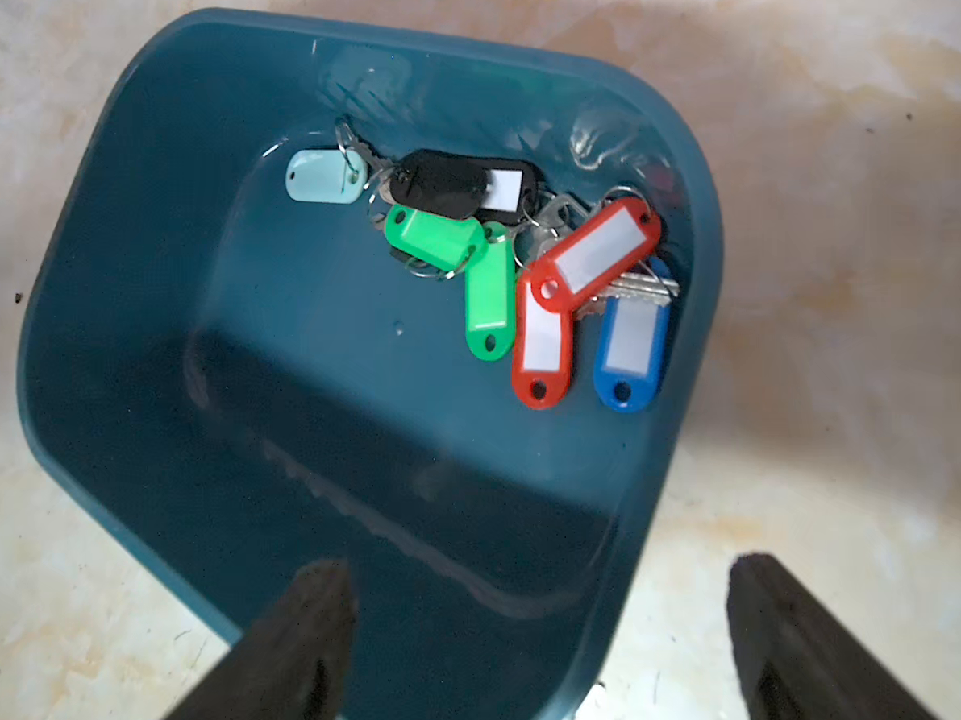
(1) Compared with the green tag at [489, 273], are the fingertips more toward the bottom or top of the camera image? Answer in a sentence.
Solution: The fingertips are closer to the bottom edge than the green tag at [489, 273].
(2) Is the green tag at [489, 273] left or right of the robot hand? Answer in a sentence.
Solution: The green tag at [489, 273] lies to the gripper's left.
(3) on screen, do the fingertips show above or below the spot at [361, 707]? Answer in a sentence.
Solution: In the photo, the fingertips are above the spot at [361, 707].
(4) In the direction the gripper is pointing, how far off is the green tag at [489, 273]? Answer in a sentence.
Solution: In the pointing direction, the distance still to close between the jaws and the green tag at [489, 273] is 119 millimetres.
